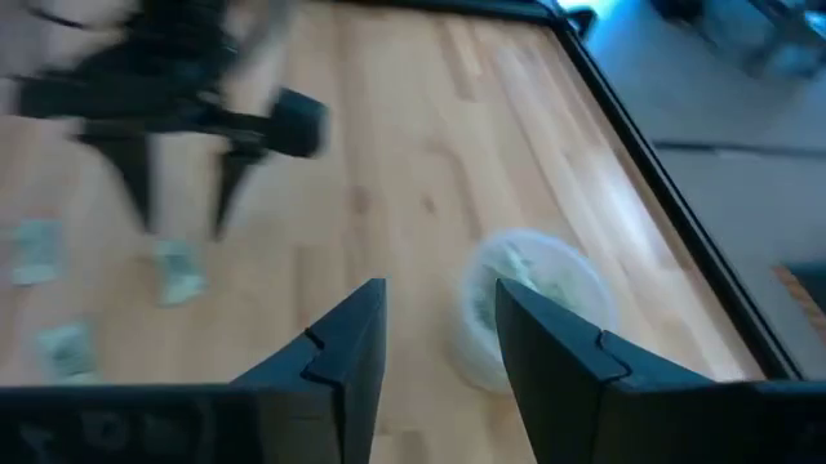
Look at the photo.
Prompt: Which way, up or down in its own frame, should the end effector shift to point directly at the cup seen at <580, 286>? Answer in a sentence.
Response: In the end effector's frame, the vertical direction toward the cup seen at <580, 286> is down.

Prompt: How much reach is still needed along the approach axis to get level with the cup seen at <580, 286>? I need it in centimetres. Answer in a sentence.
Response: Along the gripper's pointing direction, the cup seen at <580, 286> lies ahead of the fingertips by 16.2cm.

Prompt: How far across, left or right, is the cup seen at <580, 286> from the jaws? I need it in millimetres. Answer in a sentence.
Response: Laterally, the cup seen at <580, 286> lies away from the gripper tips by 106mm right.

